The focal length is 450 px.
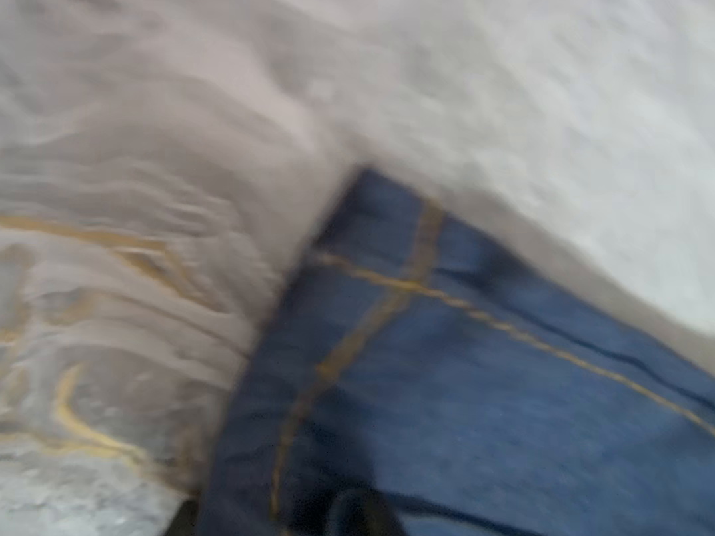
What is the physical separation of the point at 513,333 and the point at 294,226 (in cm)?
4.3

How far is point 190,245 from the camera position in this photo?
0.072 metres

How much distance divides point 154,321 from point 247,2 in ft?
0.167

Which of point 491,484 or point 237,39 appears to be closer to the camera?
point 237,39

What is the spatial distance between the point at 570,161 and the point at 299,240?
4.7cm

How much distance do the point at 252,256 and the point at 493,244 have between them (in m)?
0.041

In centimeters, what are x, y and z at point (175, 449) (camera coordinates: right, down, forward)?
(-3.6, 3.3, 8.4)

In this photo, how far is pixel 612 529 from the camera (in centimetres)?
10.4

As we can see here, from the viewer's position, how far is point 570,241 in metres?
0.086

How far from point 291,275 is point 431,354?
1.12 inches

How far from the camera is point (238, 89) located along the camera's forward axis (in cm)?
6.6

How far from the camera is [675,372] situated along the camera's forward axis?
95mm

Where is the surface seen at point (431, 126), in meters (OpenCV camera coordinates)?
(0.011, -0.021, 0.074)

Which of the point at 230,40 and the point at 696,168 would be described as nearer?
the point at 230,40

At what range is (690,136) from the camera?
0.276 ft

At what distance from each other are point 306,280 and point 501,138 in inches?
1.51

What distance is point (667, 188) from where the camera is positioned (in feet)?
0.283

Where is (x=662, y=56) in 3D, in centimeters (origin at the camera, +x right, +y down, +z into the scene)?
(4.6, -3.1, 7.9)

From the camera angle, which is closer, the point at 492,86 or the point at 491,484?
the point at 492,86

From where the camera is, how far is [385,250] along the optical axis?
0.251 ft

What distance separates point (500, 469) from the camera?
9.4cm
